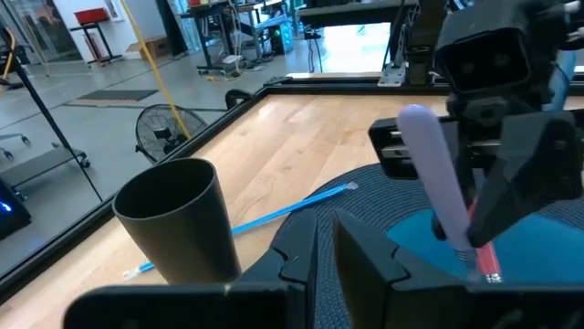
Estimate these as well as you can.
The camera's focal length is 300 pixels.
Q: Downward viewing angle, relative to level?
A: Approx. 32°.
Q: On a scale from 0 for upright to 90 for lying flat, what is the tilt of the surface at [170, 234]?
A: Approx. 6°.
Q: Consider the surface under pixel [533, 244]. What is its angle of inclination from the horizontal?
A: Approx. 61°.
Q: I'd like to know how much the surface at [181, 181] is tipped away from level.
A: Approx. 74°.
